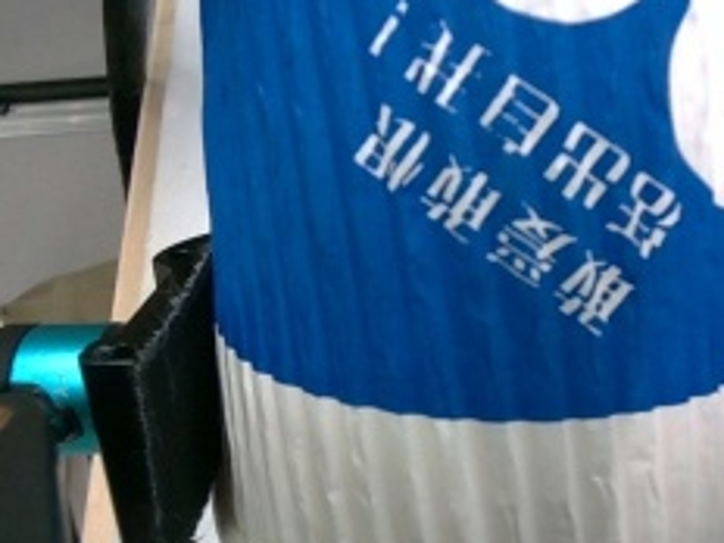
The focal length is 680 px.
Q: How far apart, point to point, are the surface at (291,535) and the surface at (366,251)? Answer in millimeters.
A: around 34 mm
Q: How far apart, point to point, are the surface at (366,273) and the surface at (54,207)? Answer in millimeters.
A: around 1337 mm
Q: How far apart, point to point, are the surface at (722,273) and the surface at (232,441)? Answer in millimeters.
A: around 58 mm
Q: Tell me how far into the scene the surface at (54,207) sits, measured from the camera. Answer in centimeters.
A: around 127.6 cm
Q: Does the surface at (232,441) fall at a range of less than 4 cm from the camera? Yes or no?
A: no
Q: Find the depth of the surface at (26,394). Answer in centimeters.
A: around 7.8 cm
